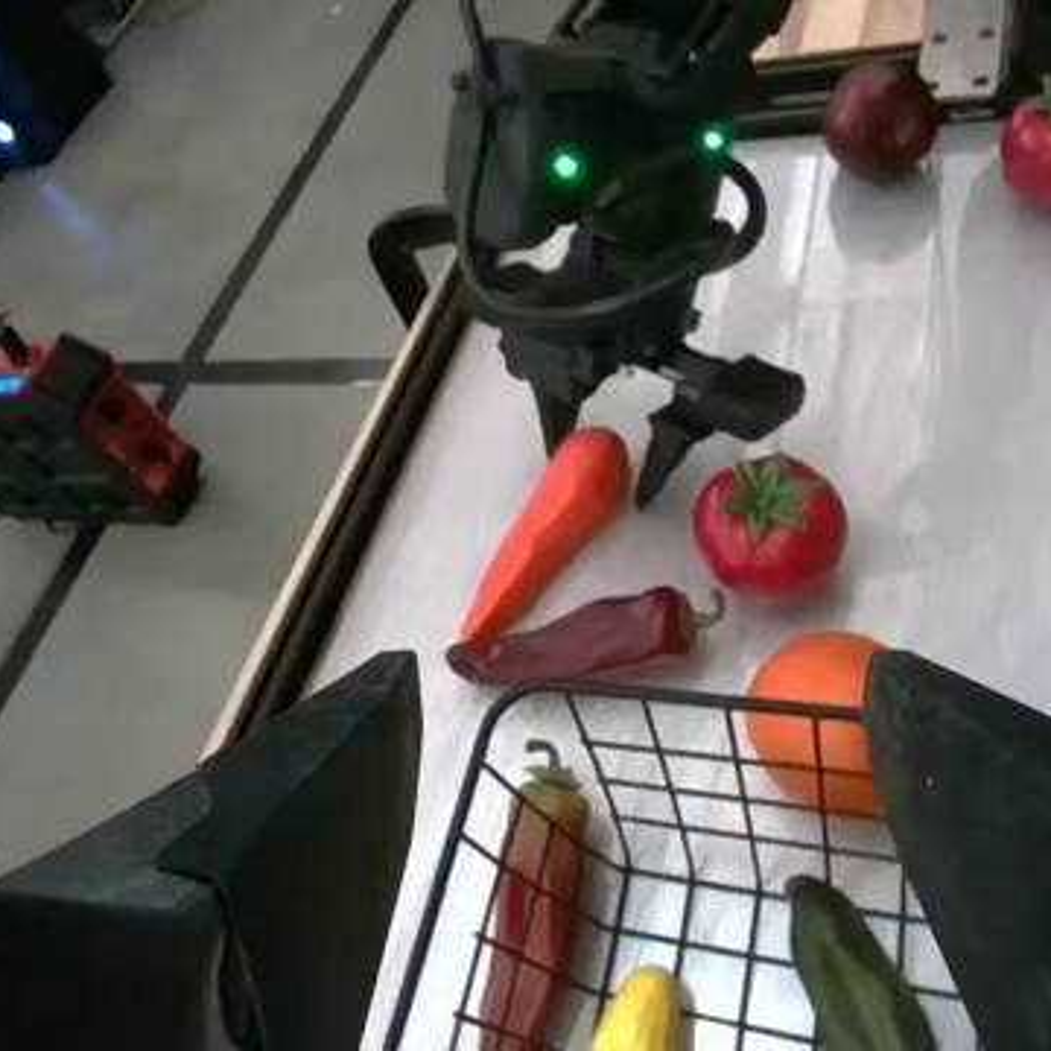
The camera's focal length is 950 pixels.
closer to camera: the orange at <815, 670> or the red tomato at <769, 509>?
The orange.

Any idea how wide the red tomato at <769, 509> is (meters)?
0.065 m.

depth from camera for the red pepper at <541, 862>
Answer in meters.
0.389 m.

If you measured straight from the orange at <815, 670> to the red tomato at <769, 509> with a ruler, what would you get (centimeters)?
8.5 cm.

